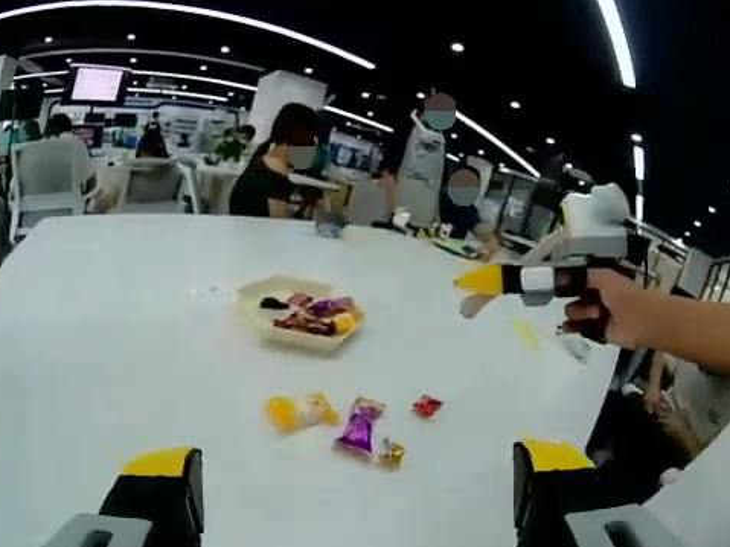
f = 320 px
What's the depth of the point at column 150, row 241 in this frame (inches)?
26.4 inches
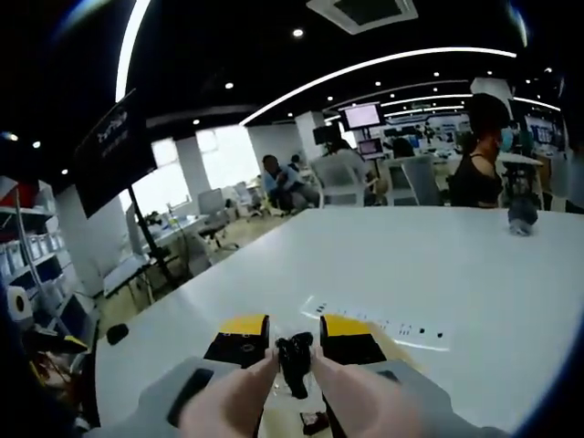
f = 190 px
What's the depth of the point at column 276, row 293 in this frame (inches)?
17.3 inches
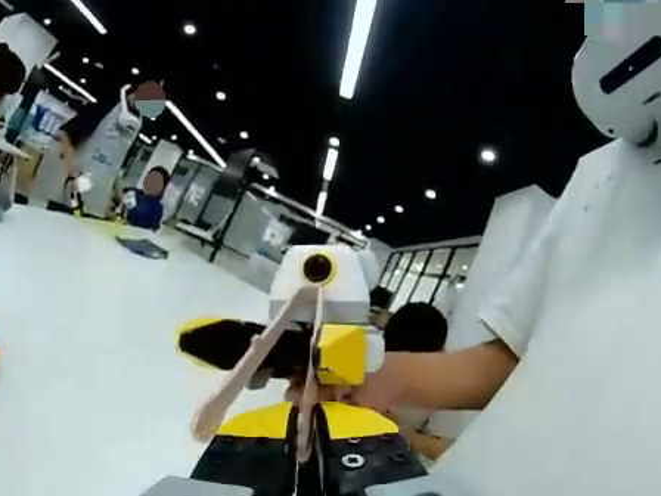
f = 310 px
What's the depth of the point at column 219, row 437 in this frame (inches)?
2.9 inches
